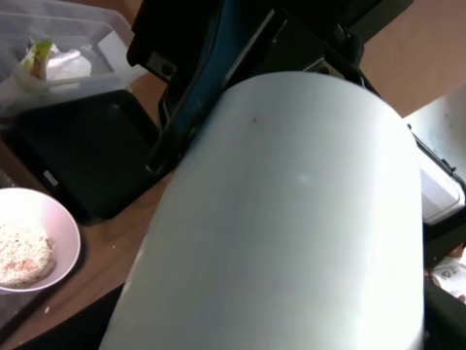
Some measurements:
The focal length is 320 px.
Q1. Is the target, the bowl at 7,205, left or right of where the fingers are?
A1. Left.

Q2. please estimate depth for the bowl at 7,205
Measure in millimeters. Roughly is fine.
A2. 355 mm.

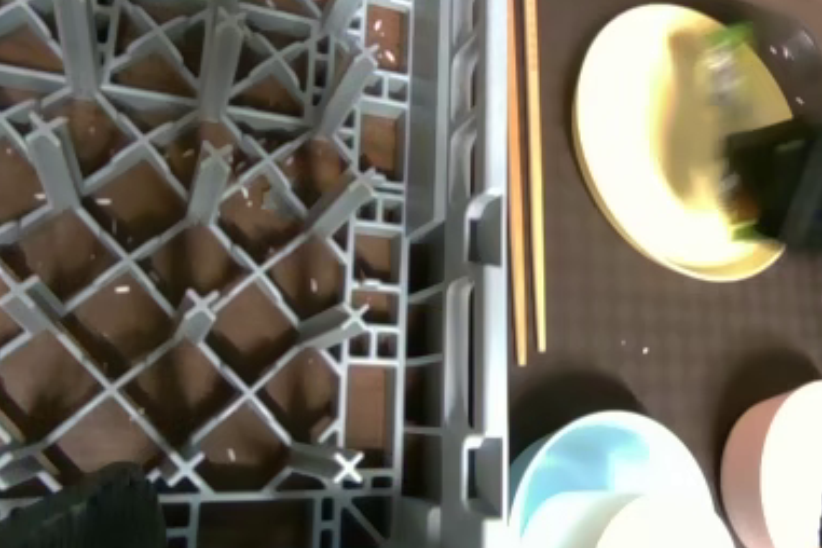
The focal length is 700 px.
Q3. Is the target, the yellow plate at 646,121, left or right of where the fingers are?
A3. Right.

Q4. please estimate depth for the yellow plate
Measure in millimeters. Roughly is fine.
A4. 452 mm.

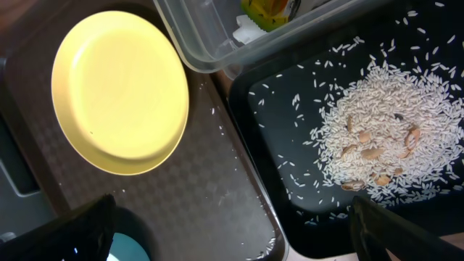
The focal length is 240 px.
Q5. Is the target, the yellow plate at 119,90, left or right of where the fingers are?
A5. Left.

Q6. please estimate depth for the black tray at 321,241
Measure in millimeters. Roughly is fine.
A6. 246 mm.

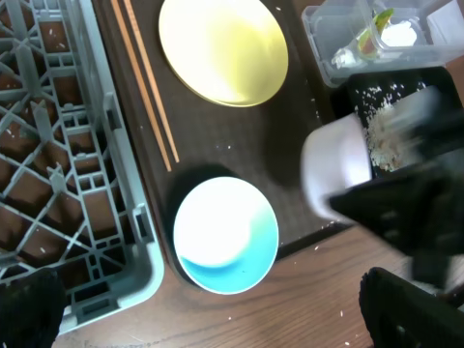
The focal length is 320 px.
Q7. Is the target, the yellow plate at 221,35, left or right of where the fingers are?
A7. Right.

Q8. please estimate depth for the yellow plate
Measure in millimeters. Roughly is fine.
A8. 427 mm.

